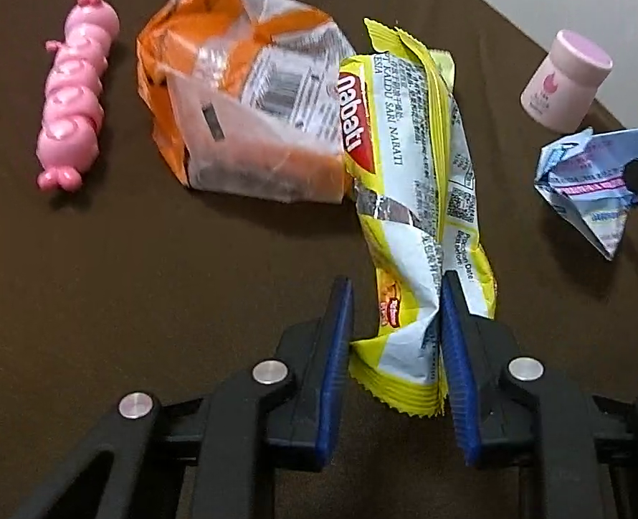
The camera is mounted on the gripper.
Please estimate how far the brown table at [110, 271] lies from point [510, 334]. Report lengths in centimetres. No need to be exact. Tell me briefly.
Around 15 cm.

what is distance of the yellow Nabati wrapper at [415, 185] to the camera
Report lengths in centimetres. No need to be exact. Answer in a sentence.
It's roughly 11 cm from the lens.

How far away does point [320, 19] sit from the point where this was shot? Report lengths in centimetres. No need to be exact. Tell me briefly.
About 24 cm.

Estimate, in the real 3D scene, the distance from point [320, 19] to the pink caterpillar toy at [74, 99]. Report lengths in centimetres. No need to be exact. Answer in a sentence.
They're about 16 cm apart.

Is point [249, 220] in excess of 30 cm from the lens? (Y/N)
N

